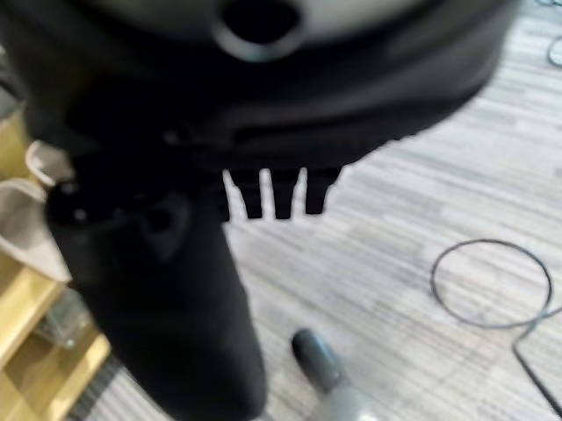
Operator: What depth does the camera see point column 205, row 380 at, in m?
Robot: 0.087 m
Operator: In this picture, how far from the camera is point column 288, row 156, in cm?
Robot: 6.5 cm
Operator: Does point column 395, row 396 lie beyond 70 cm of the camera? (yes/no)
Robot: No
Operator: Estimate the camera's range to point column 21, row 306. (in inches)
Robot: 14.2 in
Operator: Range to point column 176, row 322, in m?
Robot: 0.074 m
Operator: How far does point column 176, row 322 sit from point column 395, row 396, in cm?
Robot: 51.6 cm
